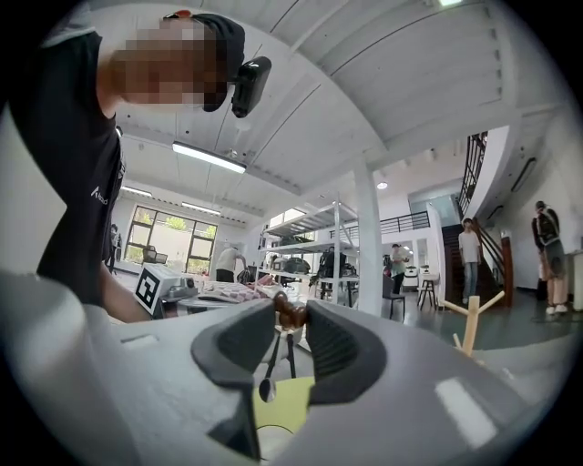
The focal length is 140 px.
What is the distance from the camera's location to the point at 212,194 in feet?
12.21

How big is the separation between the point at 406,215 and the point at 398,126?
6.44 metres

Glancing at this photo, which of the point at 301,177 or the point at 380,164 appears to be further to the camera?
the point at 301,177

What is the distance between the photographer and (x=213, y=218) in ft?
18.44

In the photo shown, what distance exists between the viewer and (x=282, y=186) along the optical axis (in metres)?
2.96

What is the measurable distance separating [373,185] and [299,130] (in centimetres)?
139.4

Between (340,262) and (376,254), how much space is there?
0.52 metres

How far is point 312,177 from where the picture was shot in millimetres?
2824

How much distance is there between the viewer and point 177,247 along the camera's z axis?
478.4cm

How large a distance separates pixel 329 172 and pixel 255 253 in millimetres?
4742

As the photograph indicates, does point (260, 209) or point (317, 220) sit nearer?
point (317, 220)

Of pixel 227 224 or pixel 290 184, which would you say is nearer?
pixel 290 184

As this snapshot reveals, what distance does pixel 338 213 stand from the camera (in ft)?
5.03

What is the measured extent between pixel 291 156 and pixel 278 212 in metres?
2.03

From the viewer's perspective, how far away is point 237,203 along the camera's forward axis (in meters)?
4.28

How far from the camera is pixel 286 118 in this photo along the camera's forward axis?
1561 mm

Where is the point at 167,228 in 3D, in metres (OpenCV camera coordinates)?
(-5.168, -0.123, 4.582)

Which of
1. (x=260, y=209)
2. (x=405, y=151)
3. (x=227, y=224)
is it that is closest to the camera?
(x=405, y=151)

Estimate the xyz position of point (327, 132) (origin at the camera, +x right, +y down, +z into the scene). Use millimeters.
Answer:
(529, -1454, 1716)

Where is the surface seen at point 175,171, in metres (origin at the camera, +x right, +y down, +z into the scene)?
(-2.850, -1.487, 2.627)

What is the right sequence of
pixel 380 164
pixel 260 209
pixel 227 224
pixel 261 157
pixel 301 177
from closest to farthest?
pixel 380 164
pixel 261 157
pixel 301 177
pixel 260 209
pixel 227 224

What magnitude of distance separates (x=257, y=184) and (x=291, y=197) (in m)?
0.95

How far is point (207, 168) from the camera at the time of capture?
263.6cm
